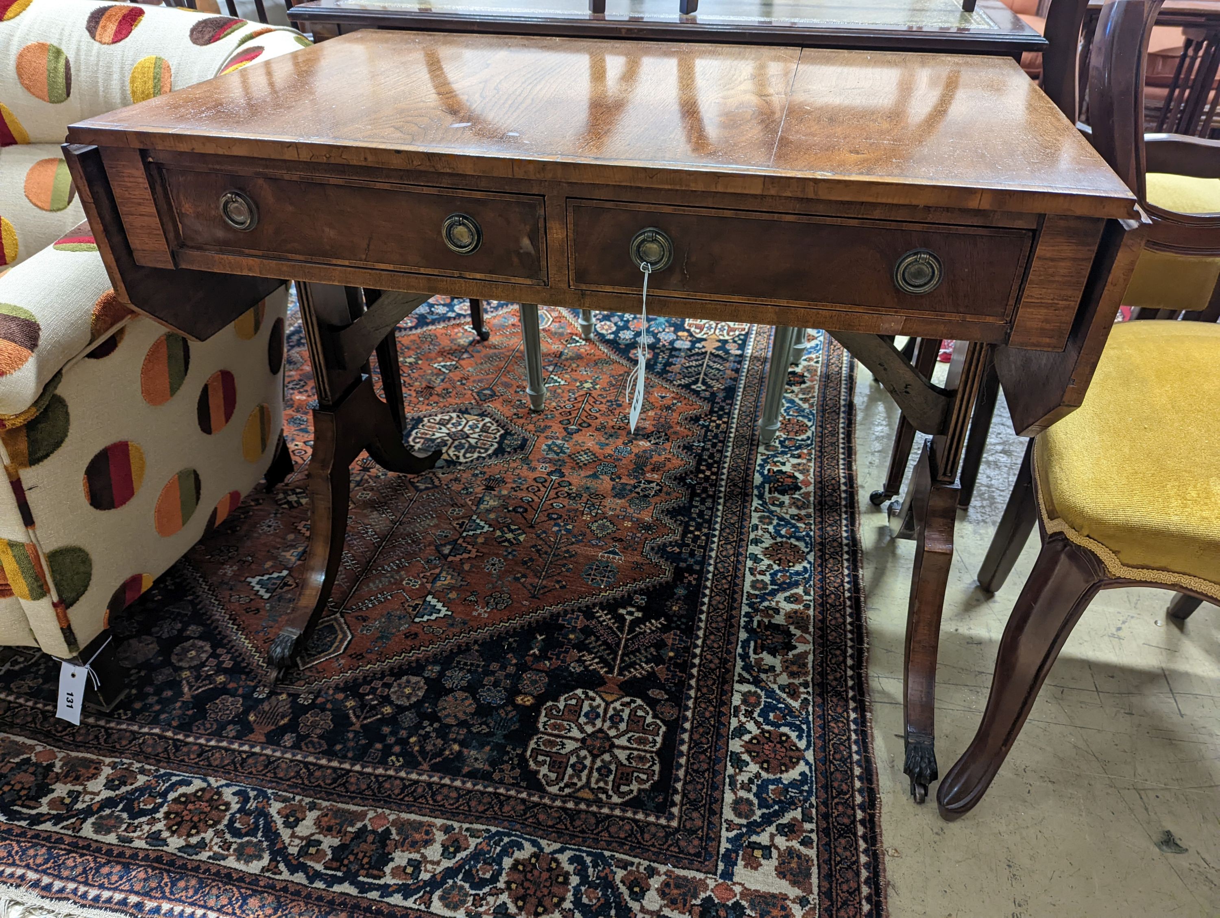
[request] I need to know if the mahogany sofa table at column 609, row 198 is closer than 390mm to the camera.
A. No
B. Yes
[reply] A. No
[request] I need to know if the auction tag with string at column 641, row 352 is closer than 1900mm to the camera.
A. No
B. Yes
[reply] B. Yes
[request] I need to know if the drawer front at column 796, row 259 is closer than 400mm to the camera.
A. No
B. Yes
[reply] A. No
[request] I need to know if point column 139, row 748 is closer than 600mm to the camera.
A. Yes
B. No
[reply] B. No
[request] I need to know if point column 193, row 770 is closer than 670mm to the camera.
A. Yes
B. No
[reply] B. No
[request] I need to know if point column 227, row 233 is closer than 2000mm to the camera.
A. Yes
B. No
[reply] A. Yes
